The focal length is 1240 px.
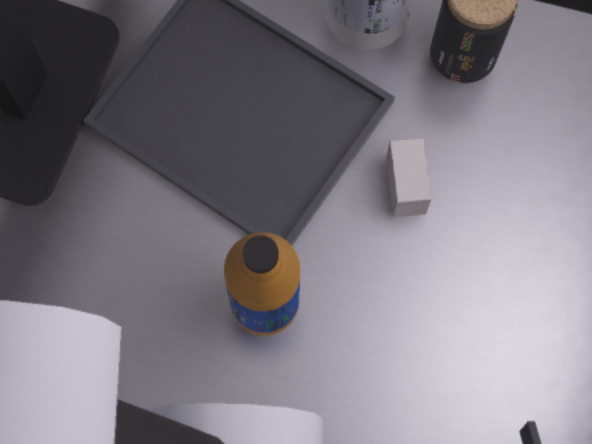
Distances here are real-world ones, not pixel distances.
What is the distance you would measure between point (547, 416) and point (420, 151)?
0.278 metres

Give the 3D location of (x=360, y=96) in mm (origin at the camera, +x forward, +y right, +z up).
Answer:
(1275, 66, 129)

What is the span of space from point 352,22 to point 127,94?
244mm

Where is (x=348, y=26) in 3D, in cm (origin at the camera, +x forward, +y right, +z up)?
(125.0, 5.3, 19.8)

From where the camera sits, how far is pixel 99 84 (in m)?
1.273

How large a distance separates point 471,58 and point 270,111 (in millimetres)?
211

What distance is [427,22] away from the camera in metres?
1.302

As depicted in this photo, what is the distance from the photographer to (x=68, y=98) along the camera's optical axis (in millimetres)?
1265

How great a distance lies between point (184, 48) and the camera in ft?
4.229

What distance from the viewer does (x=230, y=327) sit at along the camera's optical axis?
1210 millimetres

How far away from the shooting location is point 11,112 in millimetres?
1250

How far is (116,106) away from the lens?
127.1cm

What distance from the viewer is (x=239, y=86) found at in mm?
1278

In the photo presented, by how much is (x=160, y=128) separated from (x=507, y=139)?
353mm

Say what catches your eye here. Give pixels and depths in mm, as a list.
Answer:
- tray [239,112]: 1269 mm
- jar [474,22]: 1148 mm
